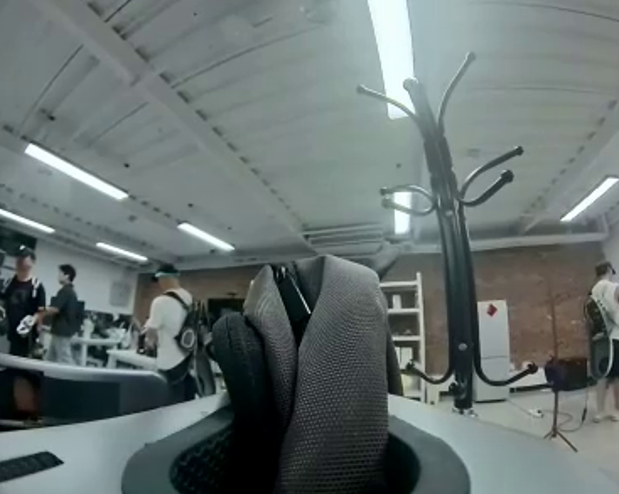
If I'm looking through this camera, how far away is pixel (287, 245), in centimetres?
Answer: approx. 476.9 centimetres
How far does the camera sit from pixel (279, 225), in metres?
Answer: approx. 4.024 metres
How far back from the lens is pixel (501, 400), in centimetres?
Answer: approx. 285.7 centimetres
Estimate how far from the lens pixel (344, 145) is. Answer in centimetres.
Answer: approx. 241.1 centimetres
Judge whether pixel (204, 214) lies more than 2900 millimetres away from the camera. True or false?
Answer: true
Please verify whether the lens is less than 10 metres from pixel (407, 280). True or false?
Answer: true
